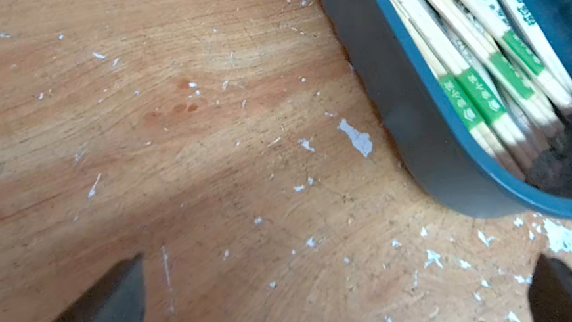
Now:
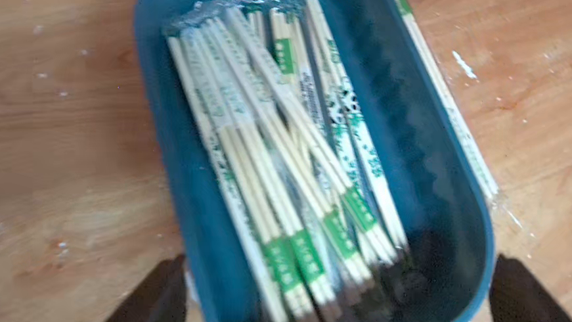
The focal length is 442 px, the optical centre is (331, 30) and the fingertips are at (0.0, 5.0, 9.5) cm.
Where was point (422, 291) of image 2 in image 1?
out of view
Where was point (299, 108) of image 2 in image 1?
out of view
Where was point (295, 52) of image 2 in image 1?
out of view
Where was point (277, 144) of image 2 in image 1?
out of view
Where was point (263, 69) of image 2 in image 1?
out of view
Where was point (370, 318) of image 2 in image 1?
[571, 159]
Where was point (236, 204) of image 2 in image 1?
[408, 29]
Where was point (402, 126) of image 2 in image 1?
out of view
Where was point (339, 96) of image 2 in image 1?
out of view
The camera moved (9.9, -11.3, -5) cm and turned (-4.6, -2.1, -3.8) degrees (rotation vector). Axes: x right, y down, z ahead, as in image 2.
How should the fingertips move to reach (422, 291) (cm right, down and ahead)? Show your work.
Same point in image 1: out of view, so can't triangulate
Depth ≈ 28.6 cm
Right of the camera ≈ 5.9 cm
Down from the camera ≈ 15.8 cm
Offset = (right, down, depth) − fingertips = (5.9, 15.8, 28.6) − (0.0, 5.0, 9.5) = (5.9, 10.8, 19.1) cm
If I closed now, would that point be between the fingertips? no
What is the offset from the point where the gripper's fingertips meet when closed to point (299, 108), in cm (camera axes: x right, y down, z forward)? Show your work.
Same point in image 1: out of view, so can't triangulate
Depth ≈ 31.2 cm
Right of the camera ≈ -2.2 cm
Down from the camera ≈ 5.1 cm
Offset = (right, down, depth) − fingertips = (-2.2, 5.1, 31.2) − (0.0, 5.0, 9.5) = (-2.2, 0.1, 21.7) cm
If I closed now, would that point be between the fingertips? no
